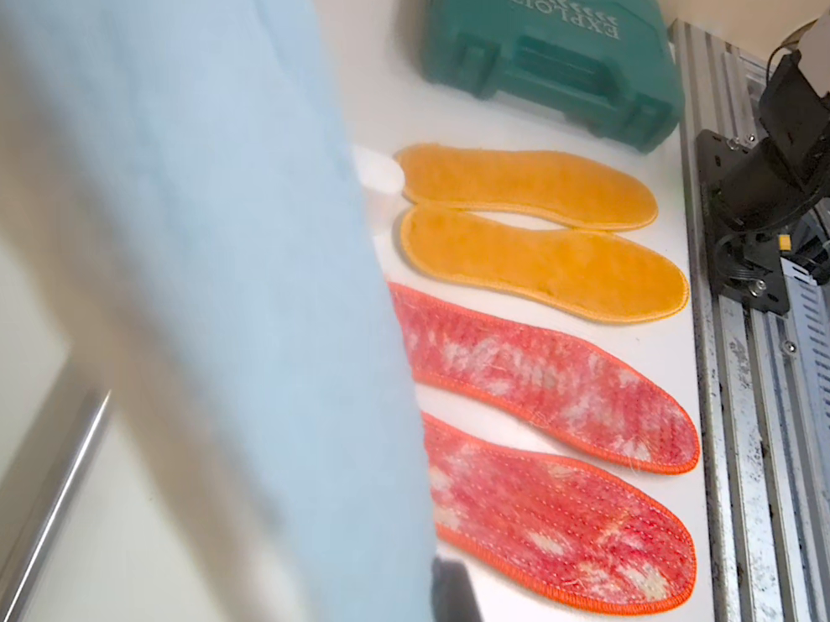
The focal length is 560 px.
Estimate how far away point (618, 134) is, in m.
0.52
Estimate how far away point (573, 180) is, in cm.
47.5
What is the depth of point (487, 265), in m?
0.40
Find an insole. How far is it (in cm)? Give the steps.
Pixel: (532, 371)
Edge pixels: (524, 420), (561, 333)
Size in pixels = sqrt((561 - 524)**2 + (420 - 333)**2) = 95 px
Real size ~ 6.2 cm
Depth = focal length * real size / size in pixels = 560 * 6.2 / 95 = 36.5 cm
